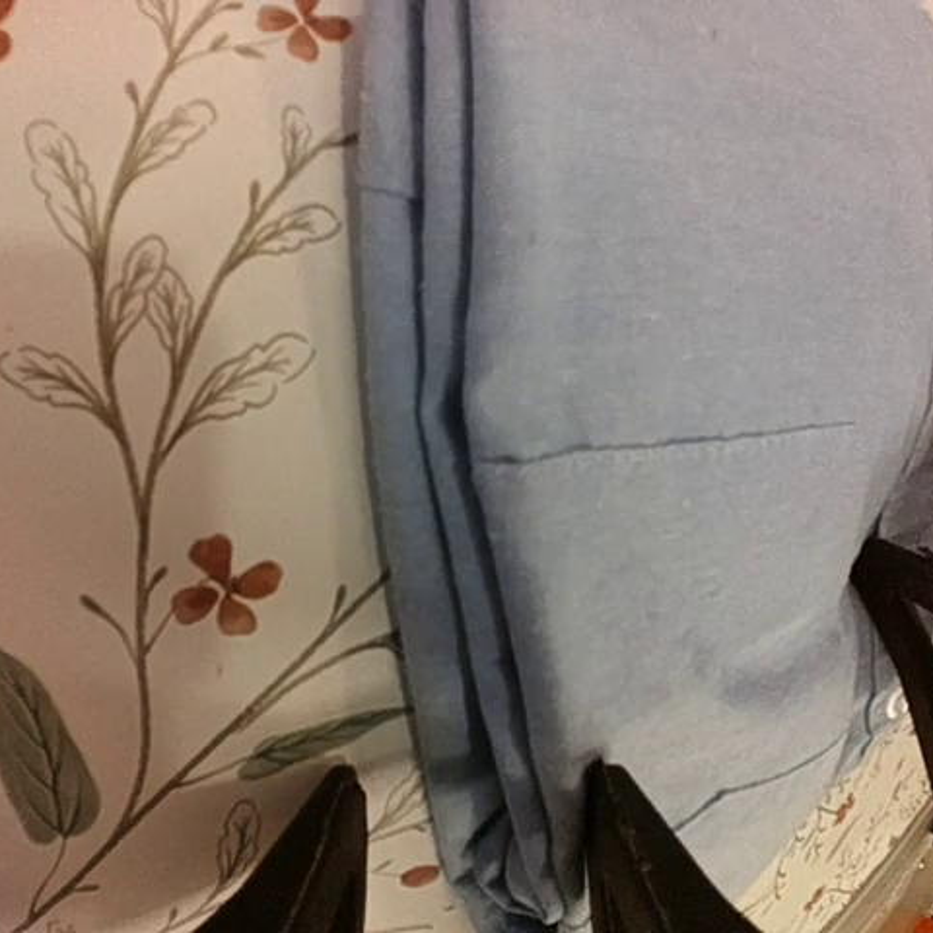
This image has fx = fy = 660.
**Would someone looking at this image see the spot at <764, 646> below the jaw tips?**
no

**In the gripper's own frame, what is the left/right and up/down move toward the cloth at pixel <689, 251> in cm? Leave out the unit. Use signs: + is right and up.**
(3.3, 7.5)

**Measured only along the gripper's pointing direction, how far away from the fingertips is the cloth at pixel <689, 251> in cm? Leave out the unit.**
3.9

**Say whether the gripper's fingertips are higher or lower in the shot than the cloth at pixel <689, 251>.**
lower

